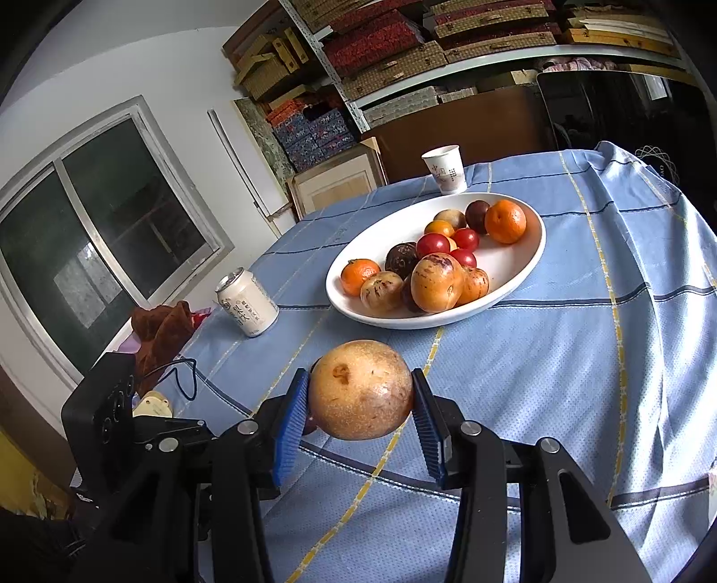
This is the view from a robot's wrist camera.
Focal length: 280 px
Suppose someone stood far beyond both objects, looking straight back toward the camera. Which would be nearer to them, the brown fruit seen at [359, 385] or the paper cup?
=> the paper cup
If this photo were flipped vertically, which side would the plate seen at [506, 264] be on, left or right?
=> right
